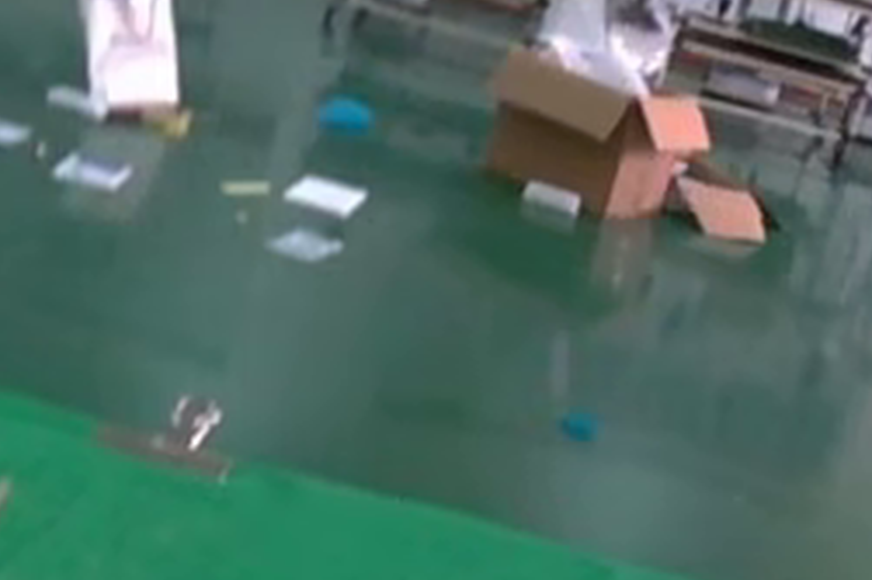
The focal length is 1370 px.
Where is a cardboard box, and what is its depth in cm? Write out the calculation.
Location: (574, 133)
Edge pixels: (498, 112), (674, 167)
Apparent span = √((674 − 498)² + (167 − 112)²) = 184 px
True span ≈ 62.8 cm
Distance = focal length × true span / apparent span = 1370 × 62.8 / 184 = 467.6 cm
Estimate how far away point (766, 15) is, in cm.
717.9
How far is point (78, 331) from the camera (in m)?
2.934
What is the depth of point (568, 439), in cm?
320.9
